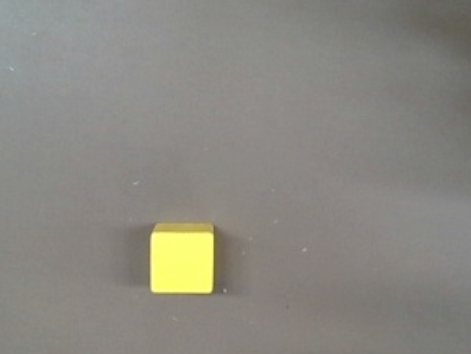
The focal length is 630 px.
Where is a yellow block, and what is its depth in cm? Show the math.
Location: (180, 247)
Edge pixels: (182, 224), (182, 292)
Apparent size = 292 - 224 = 68 px
True size: about 5.6 cm
Depth = focal length * true size / apparent size = 630 * 5.6 / 68 = 51.9 cm
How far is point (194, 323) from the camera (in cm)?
56.2
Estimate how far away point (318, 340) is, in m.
0.561
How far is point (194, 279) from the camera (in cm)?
50.5
